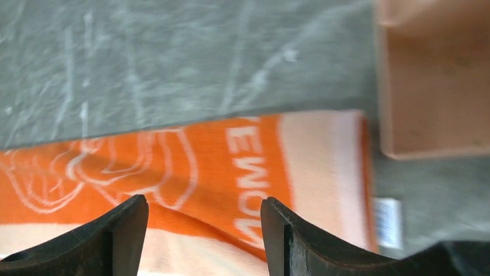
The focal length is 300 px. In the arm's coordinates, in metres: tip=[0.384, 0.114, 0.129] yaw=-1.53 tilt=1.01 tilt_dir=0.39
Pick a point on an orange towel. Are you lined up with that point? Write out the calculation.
Orange towel: at (18, 195)
Spot straight below the gripper: (278, 194)
Gap right in the picture: about -0.377 m
Gap up in the picture: about -0.010 m
Picture right, in the arm's axes = (cos(yaw), sin(yaw)) = (cos(-1.53), sin(-1.53)) = (0.041, -0.999)
Picture up, in the arm's axes = (-sin(yaw), cos(yaw)) = (0.999, 0.041)
Move = gap right * picture right + gap up * picture up = -0.377 * (0.041, -0.999) + (-0.010) * (0.999, 0.041) = (-0.025, 0.376) m
Goal = tip + move = (0.384, 0.114) + (-0.025, 0.376) = (0.359, 0.490) m
Length of the move = sqrt((-0.025)^2 + 0.376^2) = 0.377 m
Lined up (within 0.02 m)? 0.377 >= 0.02, so no
